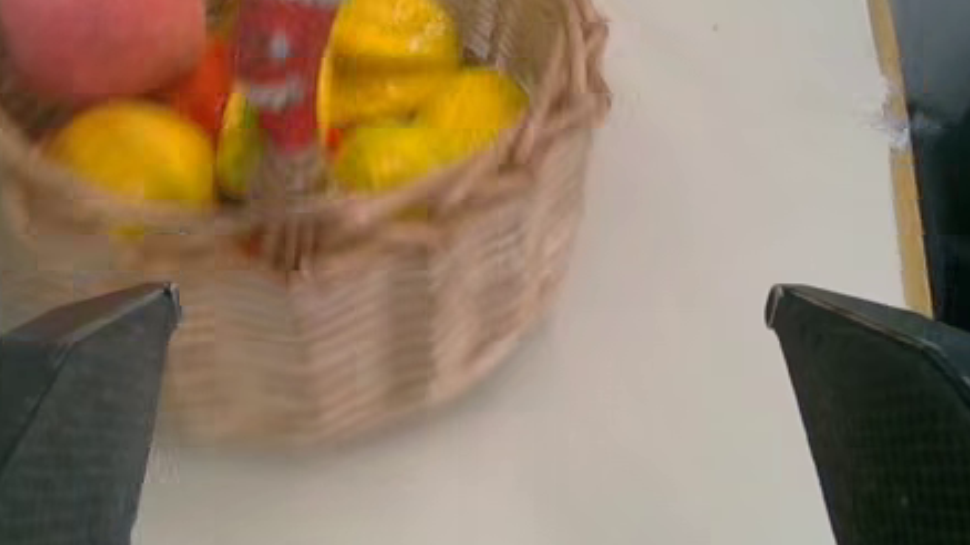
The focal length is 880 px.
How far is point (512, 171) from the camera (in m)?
0.216
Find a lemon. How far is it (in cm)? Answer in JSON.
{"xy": [129, 147], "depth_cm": 24.4}
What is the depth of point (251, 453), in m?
0.264
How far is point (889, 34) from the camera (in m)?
0.460
